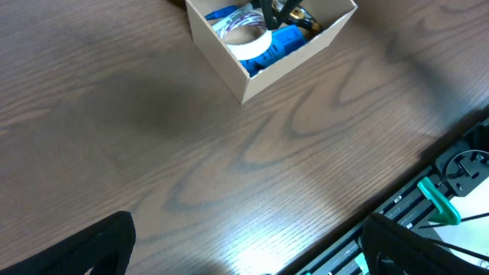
**How far is the tape roll in front of your fingers, counting only the direction they point?**
Something like 12.2 inches.

**Hey, is the hand aimed at the tape roll to within about 2 inches? Yes or no?**
yes

